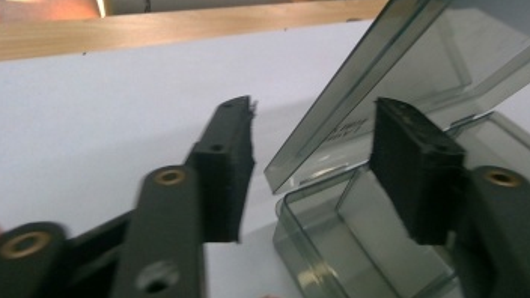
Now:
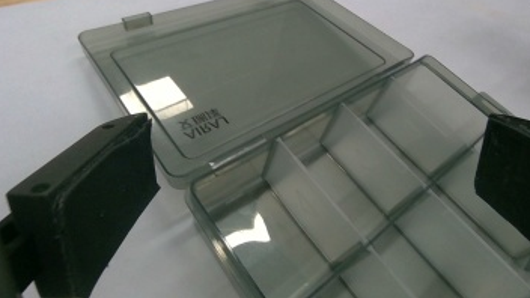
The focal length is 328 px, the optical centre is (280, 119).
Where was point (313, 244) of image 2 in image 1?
[387, 283]
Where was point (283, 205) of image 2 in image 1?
[356, 240]
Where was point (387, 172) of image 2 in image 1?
hidden
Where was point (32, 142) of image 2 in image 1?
[131, 155]
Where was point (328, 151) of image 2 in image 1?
hidden
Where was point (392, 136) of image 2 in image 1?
hidden
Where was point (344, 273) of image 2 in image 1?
out of view
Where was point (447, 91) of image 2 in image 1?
[517, 146]
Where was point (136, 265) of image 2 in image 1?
[216, 279]
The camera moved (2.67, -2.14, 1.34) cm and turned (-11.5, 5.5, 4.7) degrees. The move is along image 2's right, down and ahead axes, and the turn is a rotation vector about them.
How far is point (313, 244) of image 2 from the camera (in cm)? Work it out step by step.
Match in image 1: (387, 283)
Lens distortion: small
With the camera's turn undone = (387, 283) rotated by (11.5, -5.5, -4.7) degrees = (356, 197)
Shift in y = 197 - 244 = -47 px
Pixels from centre = 197 - 119 = 78 px
Depth = (focal length * move down - pixels from centre * move ahead) / shift = (328 * (-2.14) - 78 * 1.34) / (-47) = (-701.92 - 104.52) / (-47) = -806.44 / (-47) = 17.2 cm
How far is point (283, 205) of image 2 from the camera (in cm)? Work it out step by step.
Match in image 1: (356, 240)
Lens distortion: small
With the camera's turn undone = (356, 240) rotated by (11.5, -5.5, -4.7) degrees = (327, 163)
Shift in x = 327 - 283 = 44 px
Pixels from centre = 327 - 280 = 47 px
Depth = (focal length * move right - pixels from centre * move ahead) / shift = (328 * 2.67 - 47 * 1.34) / 44 = (875.76 - 62.98) / 44 = 812.78 / 44 = 18.5 cm
